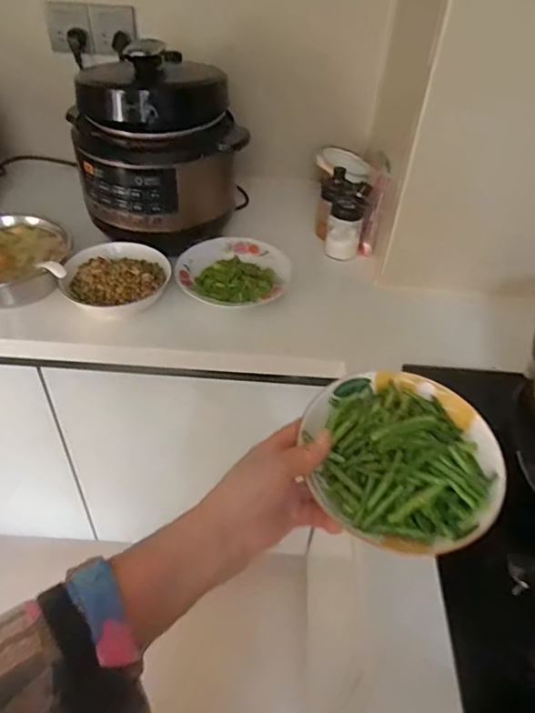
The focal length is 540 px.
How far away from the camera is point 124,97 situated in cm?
85.5

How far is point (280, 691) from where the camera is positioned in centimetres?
120.6

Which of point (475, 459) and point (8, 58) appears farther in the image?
point (8, 58)

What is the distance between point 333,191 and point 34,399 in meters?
0.950

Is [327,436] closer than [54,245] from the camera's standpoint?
Yes

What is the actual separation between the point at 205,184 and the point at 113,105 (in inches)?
7.44

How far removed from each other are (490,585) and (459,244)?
641 millimetres

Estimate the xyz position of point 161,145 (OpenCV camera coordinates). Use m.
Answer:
(-0.173, -0.346, 0.878)

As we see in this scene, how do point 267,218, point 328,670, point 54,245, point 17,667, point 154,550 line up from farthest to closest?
point 267,218 > point 328,670 > point 54,245 > point 154,550 > point 17,667

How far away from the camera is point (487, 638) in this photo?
1.806 ft

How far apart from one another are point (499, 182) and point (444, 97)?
0.180m

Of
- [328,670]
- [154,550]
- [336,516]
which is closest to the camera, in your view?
[154,550]

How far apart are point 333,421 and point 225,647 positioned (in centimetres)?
101.9

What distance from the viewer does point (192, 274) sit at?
3.108ft

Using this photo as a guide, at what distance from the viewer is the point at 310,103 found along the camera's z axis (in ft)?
4.021

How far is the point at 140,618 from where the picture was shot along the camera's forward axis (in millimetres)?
363

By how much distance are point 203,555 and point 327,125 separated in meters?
1.099

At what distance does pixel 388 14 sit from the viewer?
101.0 cm

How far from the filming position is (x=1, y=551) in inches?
56.80

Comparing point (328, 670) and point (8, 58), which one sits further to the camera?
point (8, 58)

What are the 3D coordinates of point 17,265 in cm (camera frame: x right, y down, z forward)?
(-40.8, -14.9, 87.7)

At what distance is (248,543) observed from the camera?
0.413 meters

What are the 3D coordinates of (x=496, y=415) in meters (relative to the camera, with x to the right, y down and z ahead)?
(0.305, 0.078, 0.715)
